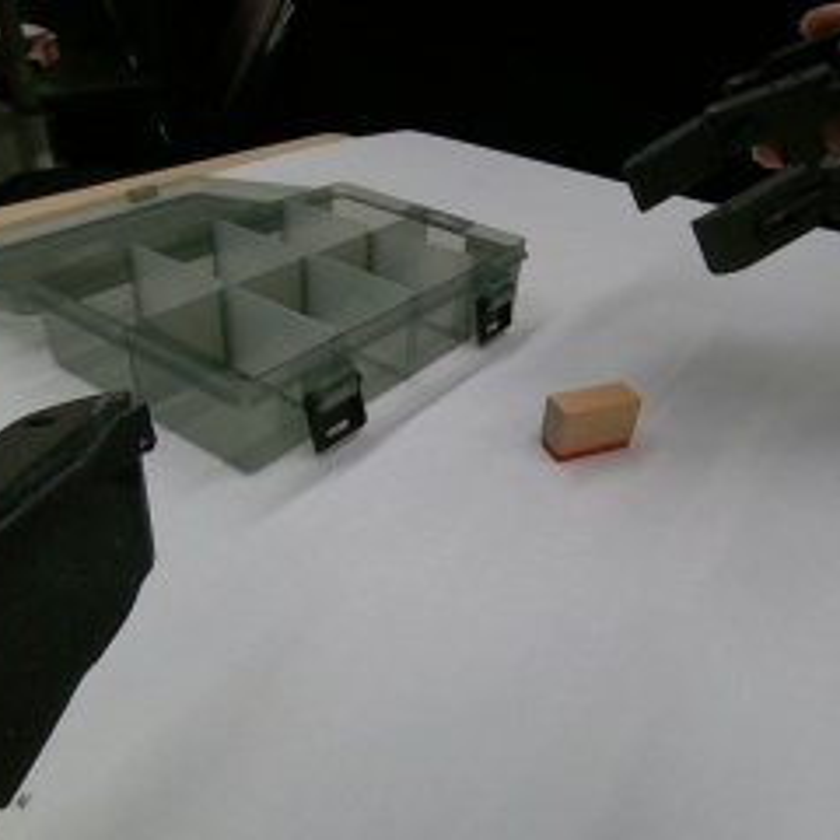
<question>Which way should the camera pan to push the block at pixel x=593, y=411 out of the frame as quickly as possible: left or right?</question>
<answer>left</answer>
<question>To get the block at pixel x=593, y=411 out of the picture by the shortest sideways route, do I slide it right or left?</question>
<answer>right</answer>
